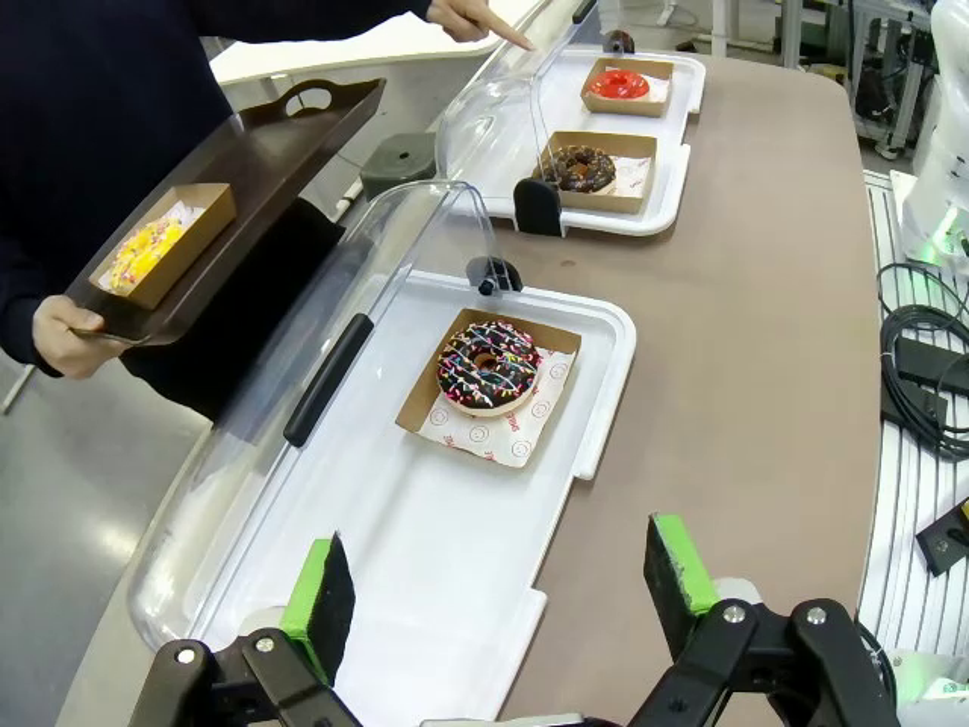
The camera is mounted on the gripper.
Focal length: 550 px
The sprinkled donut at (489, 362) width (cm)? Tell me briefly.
Edge to edge, the sprinkled donut at (489, 362) spans 9 centimeters.

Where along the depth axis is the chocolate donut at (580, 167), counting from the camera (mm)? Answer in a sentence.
In camera coordinates, the chocolate donut at (580, 167) has a depth of 643 millimeters.

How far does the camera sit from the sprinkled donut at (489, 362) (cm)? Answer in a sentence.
Relative to the camera, the sprinkled donut at (489, 362) sits at a depth of 50 centimeters.

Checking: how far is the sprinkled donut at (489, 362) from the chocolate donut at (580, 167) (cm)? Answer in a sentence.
Measured point to point, the sprinkled donut at (489, 362) and the chocolate donut at (580, 167) are 31 centimeters apart.

